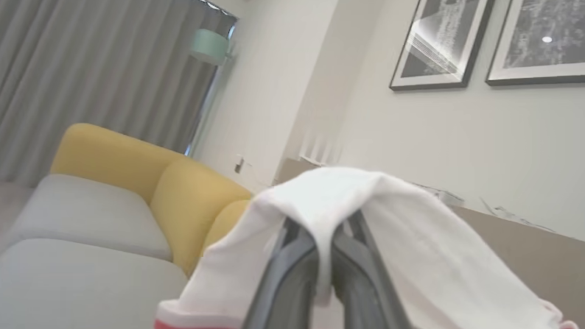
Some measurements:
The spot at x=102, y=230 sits 1.47 m from the camera.
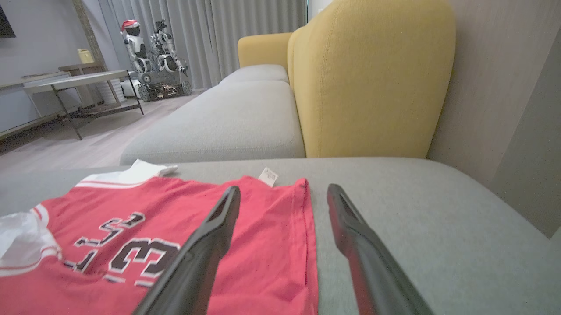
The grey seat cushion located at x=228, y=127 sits 0.67 m from the camera.
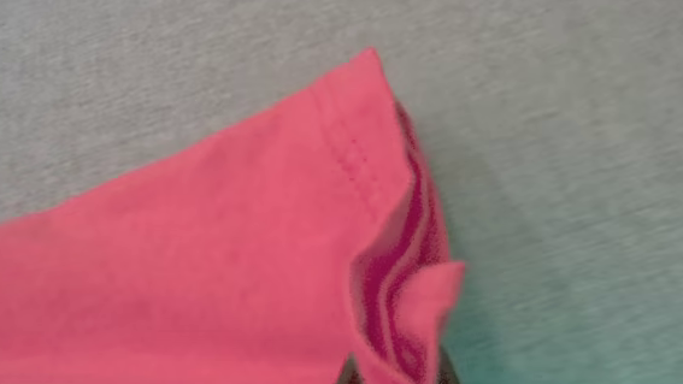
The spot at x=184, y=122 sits 0.16 m from the camera.
